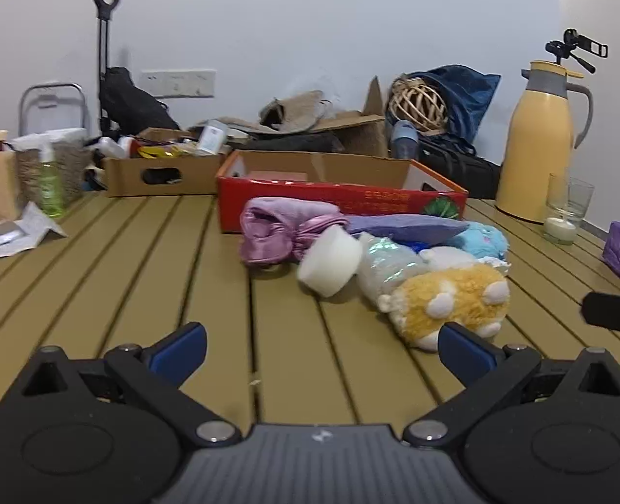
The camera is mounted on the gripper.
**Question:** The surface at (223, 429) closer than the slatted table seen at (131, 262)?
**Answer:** yes

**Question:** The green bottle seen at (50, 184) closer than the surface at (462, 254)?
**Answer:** no

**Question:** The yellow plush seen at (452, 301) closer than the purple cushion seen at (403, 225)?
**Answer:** yes

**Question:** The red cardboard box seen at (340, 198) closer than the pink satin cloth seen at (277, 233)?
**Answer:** no

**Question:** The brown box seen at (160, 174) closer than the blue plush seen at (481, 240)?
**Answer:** no

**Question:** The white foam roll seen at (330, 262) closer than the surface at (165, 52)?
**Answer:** yes

